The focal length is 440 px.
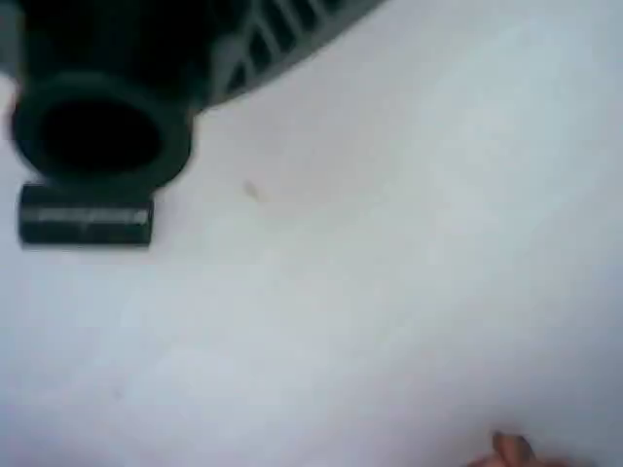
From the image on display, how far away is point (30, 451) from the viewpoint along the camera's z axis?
21.1cm

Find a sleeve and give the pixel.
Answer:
[97, 136]
